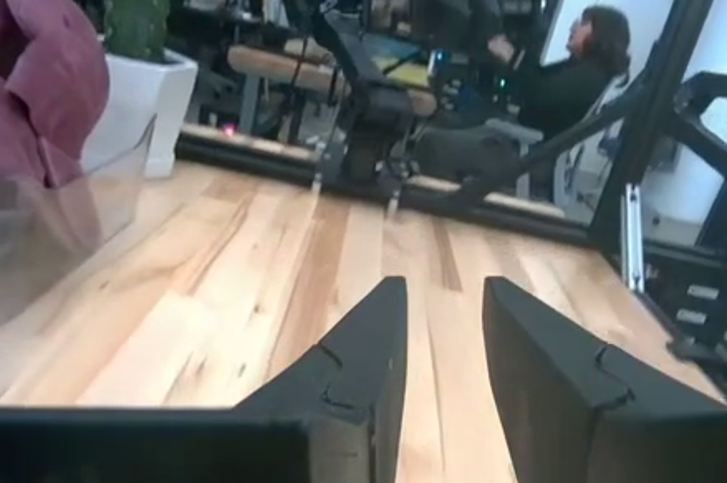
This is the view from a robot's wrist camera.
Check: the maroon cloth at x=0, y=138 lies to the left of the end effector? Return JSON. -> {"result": true}
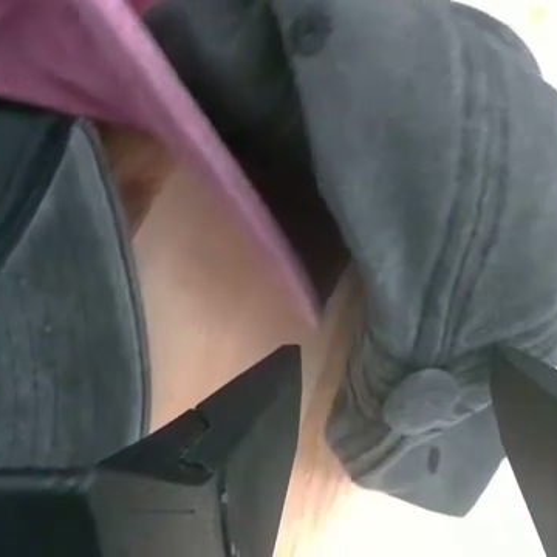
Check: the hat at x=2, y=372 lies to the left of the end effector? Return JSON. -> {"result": true}
